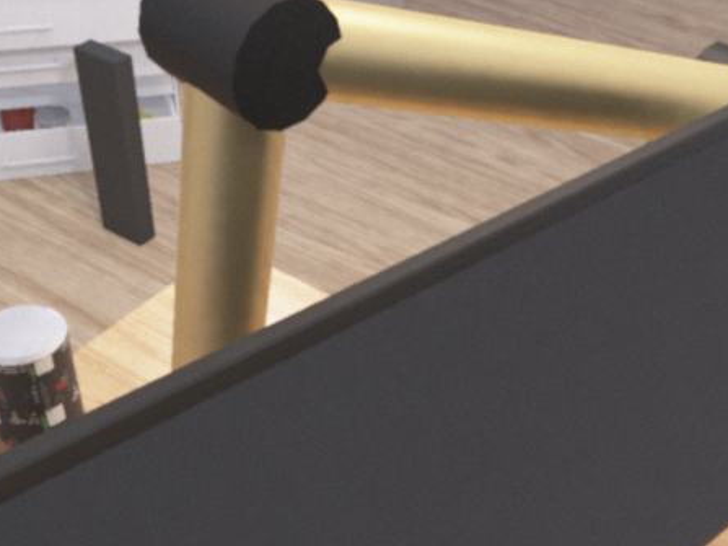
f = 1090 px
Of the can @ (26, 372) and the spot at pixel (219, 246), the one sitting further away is the can @ (26, 372).
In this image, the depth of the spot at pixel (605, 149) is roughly 9 feet.
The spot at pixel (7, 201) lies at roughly 8 feet from the camera.
